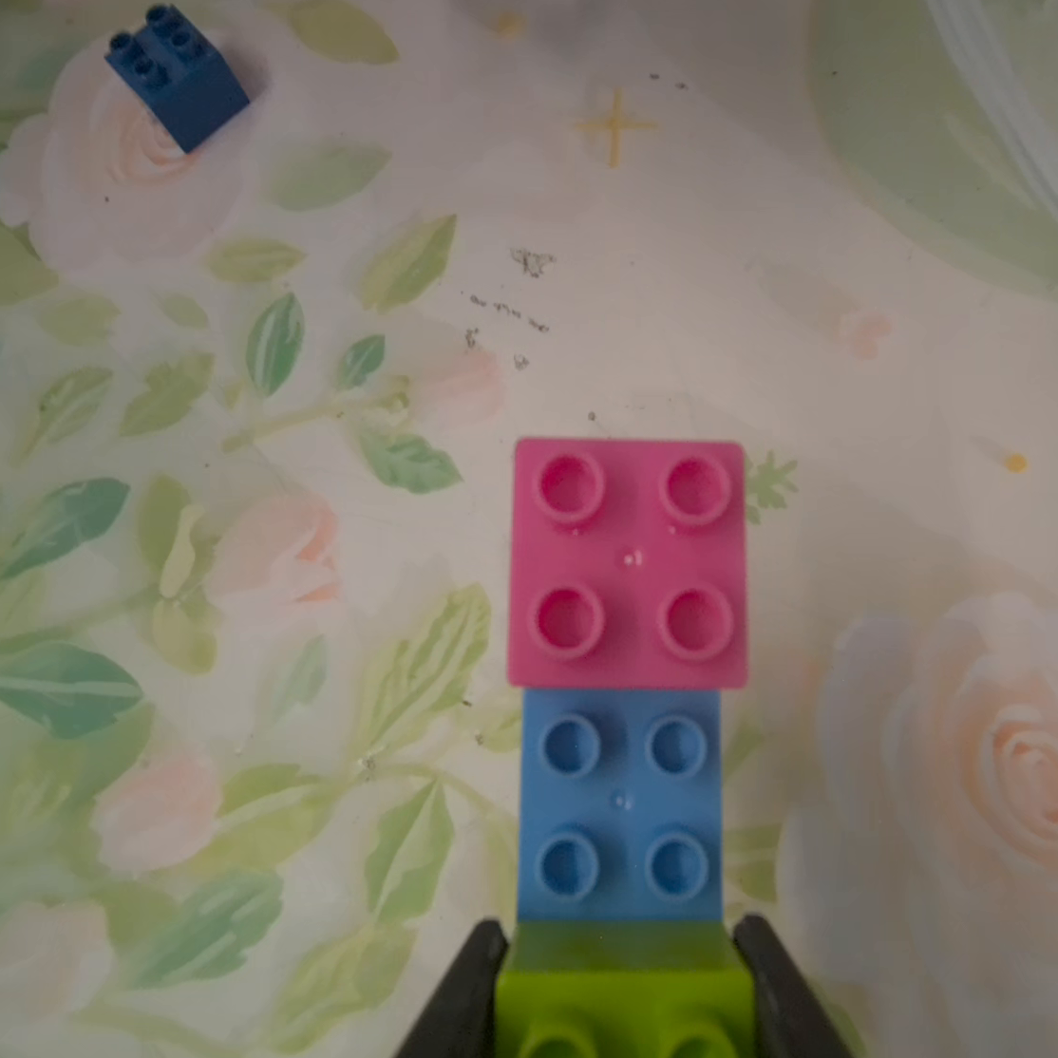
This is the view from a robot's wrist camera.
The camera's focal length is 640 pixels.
For the dark blue brick at pixel (170, 65) to be centred across the width of the image, it must move to the right.
For the dark blue brick at pixel (170, 65) versus the pink brick at pixel (626, 559) in the camera frame, the vertical direction is up.
Sliding the pink brick at pixel (626, 559) over to the lime brick at pixel (626, 1003) would move it in the image in this vertical direction: down.
compared to the dark blue brick at pixel (170, 65), the pink brick at pixel (626, 559) is more to the right in this shot.
